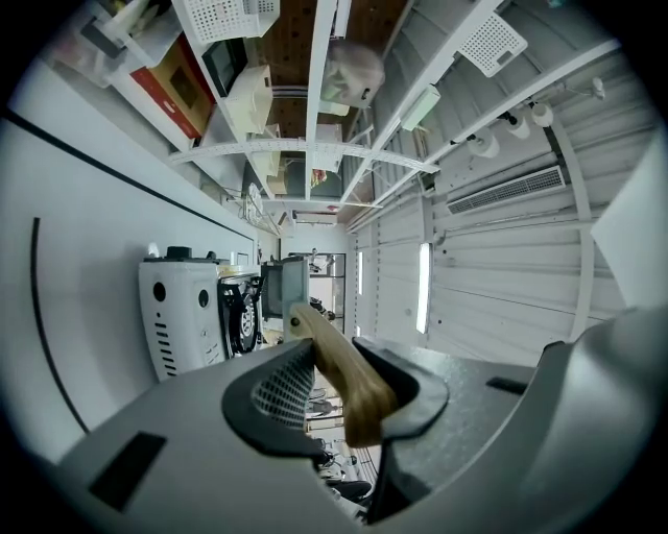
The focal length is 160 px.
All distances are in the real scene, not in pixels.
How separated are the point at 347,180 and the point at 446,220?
1486mm

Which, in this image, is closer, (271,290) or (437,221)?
(271,290)

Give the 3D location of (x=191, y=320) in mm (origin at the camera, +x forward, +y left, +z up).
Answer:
(141, 166, -67)

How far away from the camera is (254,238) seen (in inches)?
24.23

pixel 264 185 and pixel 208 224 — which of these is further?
pixel 264 185

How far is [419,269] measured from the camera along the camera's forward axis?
8.312ft

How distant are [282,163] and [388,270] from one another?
306.4 centimetres

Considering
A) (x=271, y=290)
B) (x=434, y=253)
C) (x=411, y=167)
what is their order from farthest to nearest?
(x=434, y=253), (x=271, y=290), (x=411, y=167)

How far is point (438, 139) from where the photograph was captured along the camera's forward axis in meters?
0.772

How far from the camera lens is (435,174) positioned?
5.489 ft

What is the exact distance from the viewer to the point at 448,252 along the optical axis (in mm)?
1876

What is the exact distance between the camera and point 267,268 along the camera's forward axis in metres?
1.335

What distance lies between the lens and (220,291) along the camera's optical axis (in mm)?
210

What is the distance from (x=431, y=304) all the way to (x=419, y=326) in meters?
0.484

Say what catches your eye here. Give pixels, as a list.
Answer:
- wooden handle [343, 375]

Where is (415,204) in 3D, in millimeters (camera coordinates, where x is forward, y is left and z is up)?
(2553, -1481, 1058)

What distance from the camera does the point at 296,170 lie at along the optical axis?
1798 mm

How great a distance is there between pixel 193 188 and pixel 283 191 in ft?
4.757
